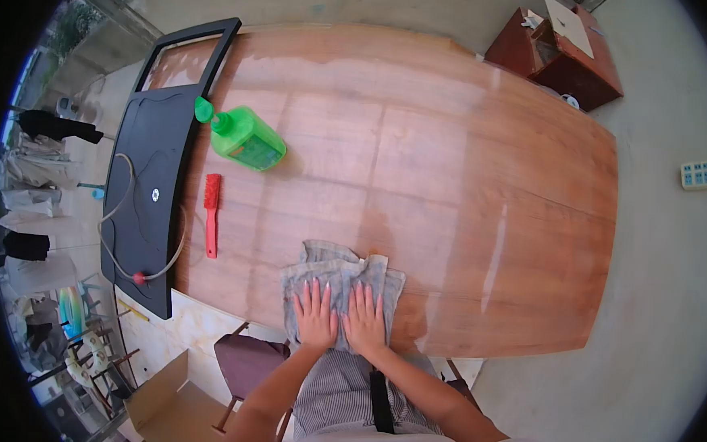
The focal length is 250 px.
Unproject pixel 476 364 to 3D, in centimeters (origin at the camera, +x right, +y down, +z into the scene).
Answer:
(76.4, 92.0, 124.1)

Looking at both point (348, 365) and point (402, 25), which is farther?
point (402, 25)

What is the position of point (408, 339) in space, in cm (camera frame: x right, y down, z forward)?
(12.9, 28.8, 54.0)

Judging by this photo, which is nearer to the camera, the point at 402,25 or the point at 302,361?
the point at 302,361

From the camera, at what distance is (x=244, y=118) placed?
36.1 cm

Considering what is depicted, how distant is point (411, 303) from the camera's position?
54.1 cm

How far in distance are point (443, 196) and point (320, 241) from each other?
295 millimetres

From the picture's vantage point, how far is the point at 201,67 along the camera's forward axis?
50.4 cm

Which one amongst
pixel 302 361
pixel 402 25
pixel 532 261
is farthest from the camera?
pixel 402 25

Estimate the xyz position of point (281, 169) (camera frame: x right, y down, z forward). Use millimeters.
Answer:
(-172, -121, 560)

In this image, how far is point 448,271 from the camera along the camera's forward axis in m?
0.529

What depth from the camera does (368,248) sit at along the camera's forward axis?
21.43 inches

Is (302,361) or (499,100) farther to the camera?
(499,100)

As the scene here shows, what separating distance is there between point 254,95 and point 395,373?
29.03 inches

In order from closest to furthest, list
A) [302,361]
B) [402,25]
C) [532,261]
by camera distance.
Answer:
[302,361], [532,261], [402,25]

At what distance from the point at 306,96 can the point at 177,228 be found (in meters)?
0.506

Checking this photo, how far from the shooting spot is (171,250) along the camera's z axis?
54.8 centimetres

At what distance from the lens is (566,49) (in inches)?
16.95

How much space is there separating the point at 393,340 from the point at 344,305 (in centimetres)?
15.1

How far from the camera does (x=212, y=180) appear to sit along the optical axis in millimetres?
540

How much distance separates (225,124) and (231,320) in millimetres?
1570

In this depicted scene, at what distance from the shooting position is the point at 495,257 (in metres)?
0.520

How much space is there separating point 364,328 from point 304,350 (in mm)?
144
